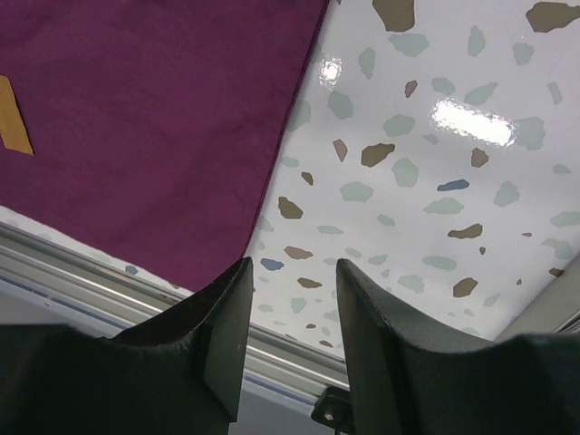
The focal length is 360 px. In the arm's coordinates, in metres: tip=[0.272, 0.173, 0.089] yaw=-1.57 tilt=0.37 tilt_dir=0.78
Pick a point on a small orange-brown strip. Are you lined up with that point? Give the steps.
Small orange-brown strip: pixel (13, 130)
Going straight down, the gripper lands at: (330, 176)
Gap right in the picture ≈ -0.232 m
Gap up in the picture ≈ 0.008 m
Picture right, in the arm's axes = (cos(yaw), sin(yaw)) = (cos(-1.57), sin(-1.57)) = (0.001, -1.000)
Picture up, in the arm's axes = (-sin(yaw), cos(yaw)) = (1.000, 0.001)
Move = gap right · picture right + gap up · picture up = -0.232 · (0.001, -1.000) + 0.008 · (1.000, 0.001) = (0.008, 0.232) m
Target = tip + move = (0.272, 0.173) + (0.008, 0.232) = (0.280, 0.405) m
Distance to move = √(0.008² + 0.232²) = 0.232 m
Lined up (within 0.02 m)? 0.232 ≥ 0.02, so no
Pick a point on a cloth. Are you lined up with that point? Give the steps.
Cloth: pixel (156, 103)
Going straight down, the gripper lands at: (330, 176)
Gap right in the picture ≈ -0.106 m
Gap up in the picture ≈ 0.037 m
Picture right, in the arm's axes = (cos(yaw), sin(yaw)) = (cos(-1.57), sin(-1.57)) = (0.001, -1.000)
Picture up, in the arm's axes = (-sin(yaw), cos(yaw)) = (1.000, 0.001)
Move = gap right · picture right + gap up · picture up = -0.106 · (0.001, -1.000) + 0.037 · (1.000, 0.001) = (0.037, 0.106) m
Target = tip + move = (0.272, 0.173) + (0.037, 0.106) = (0.309, 0.279) m
Distance to move = √(0.037² + 0.106²) = 0.112 m
Lined up (within 0.02 m)? 0.112 ≥ 0.02, so no
